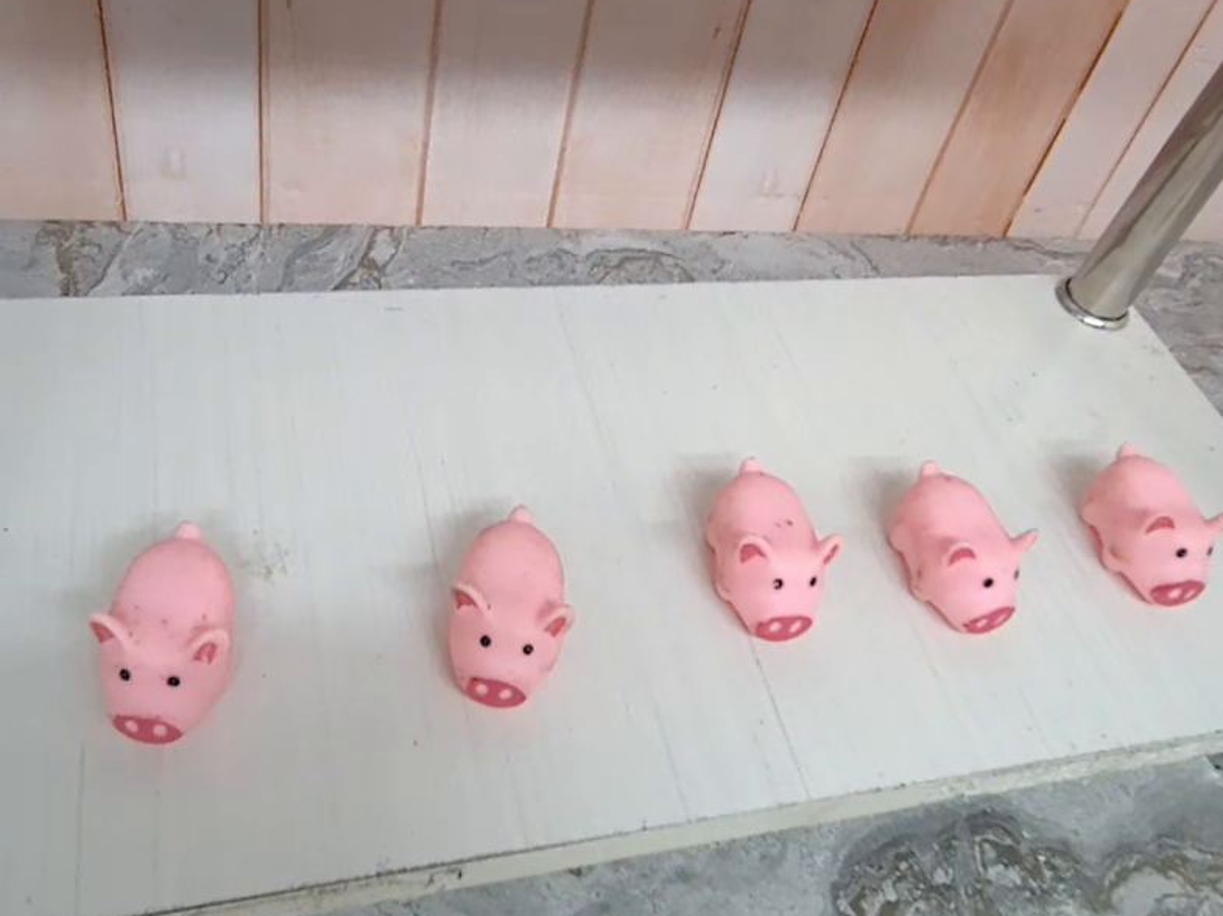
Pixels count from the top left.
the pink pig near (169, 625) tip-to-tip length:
4 centimeters
